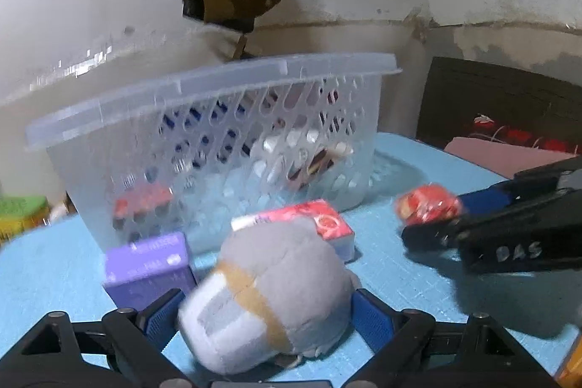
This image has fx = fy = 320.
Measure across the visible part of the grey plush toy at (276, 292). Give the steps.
Actual span ~ 7.7 cm
Endpoints: (178, 312), (351, 277)
Apparent span = sqrt((351 - 178)**2 + (312 - 277)**2) = 177 px
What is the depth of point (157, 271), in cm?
16.1
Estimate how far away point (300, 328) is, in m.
0.121
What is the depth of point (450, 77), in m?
1.000
